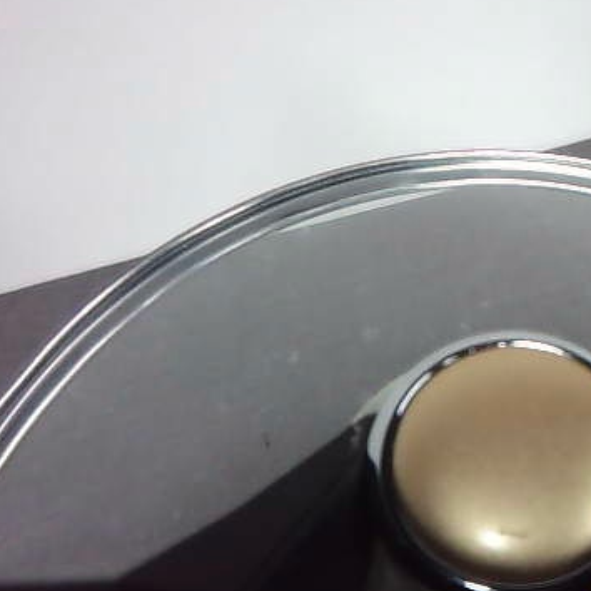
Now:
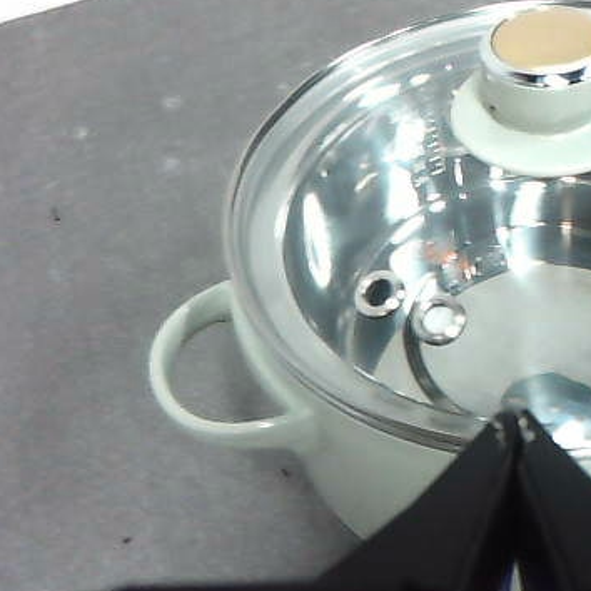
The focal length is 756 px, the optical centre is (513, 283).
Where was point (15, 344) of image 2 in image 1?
hidden
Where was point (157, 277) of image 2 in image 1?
hidden
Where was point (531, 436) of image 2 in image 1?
on the gripper
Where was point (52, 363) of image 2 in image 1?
out of view
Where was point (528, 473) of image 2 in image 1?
on the gripper
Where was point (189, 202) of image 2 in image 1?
hidden
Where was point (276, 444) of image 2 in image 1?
out of view
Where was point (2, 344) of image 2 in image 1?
hidden
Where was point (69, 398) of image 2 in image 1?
out of view
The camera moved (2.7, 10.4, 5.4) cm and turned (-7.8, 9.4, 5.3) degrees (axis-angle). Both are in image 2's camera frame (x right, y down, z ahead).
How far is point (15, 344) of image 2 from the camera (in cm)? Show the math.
Match in image 1: hidden, so can't triangulate
Estimated depth ≈ 42.5 cm
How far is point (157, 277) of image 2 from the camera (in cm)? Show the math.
Match in image 1: hidden, so can't triangulate
Estimated depth ≈ 45.4 cm
